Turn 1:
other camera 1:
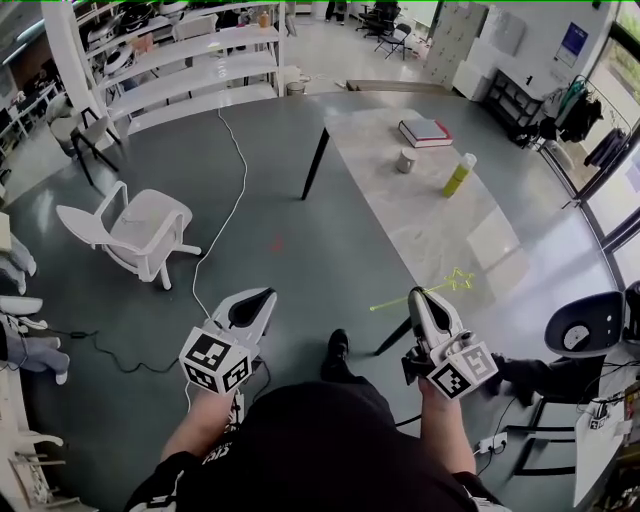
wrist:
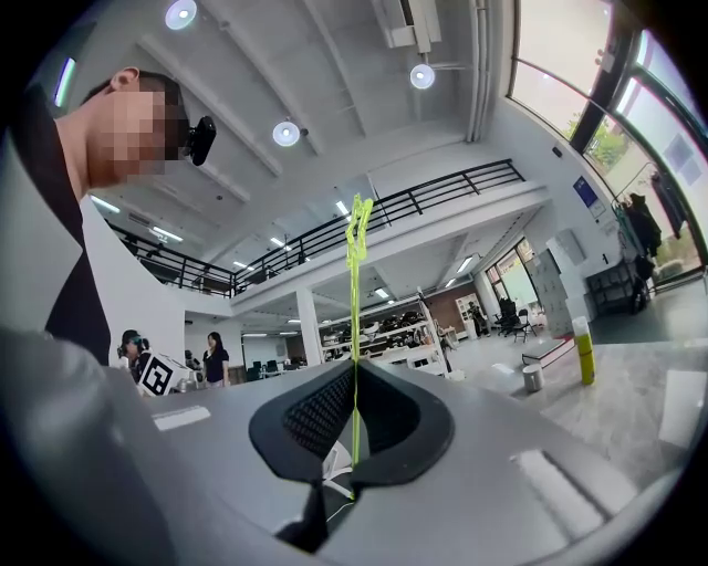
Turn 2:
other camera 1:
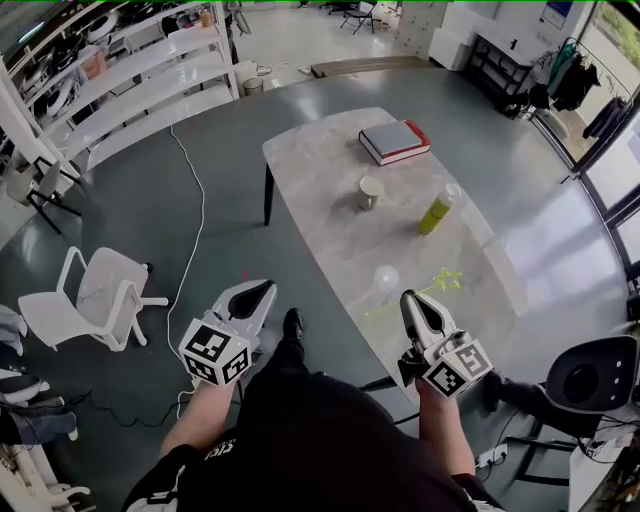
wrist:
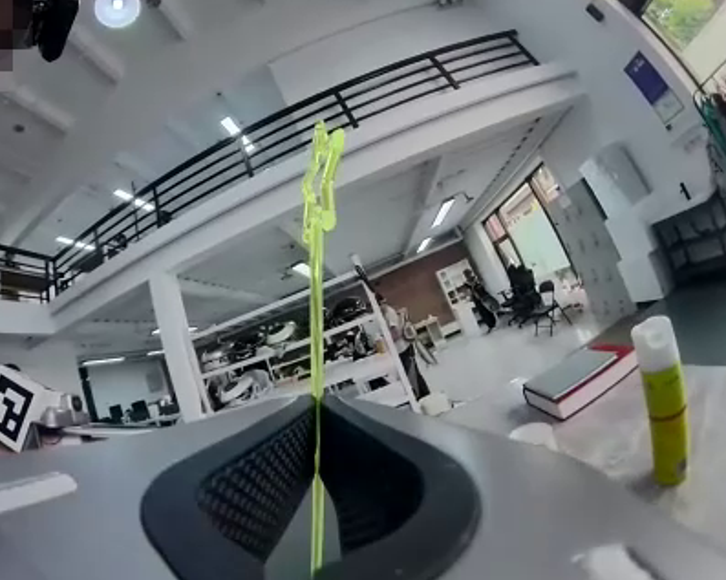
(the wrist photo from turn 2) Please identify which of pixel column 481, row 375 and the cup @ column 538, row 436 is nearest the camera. cup @ column 538, row 436
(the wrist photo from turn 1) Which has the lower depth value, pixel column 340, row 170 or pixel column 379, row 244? pixel column 379, row 244
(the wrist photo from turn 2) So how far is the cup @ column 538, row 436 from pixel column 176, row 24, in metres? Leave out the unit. 5.81
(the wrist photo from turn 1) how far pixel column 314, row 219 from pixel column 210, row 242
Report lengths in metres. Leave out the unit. 4.54
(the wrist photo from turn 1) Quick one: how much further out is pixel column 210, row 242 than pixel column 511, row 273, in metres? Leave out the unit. 1.11
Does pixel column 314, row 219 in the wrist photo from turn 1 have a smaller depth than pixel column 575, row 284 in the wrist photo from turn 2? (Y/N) N
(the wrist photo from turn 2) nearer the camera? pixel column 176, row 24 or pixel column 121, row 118 pixel column 176, row 24
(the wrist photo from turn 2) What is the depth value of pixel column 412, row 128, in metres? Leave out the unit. 2.50
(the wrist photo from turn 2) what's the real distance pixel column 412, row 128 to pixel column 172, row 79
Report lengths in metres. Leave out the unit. 3.95
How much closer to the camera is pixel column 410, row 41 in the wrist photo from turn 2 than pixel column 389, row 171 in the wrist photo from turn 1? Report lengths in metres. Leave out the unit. 0.76
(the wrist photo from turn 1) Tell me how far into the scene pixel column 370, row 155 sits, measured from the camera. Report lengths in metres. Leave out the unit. 3.88
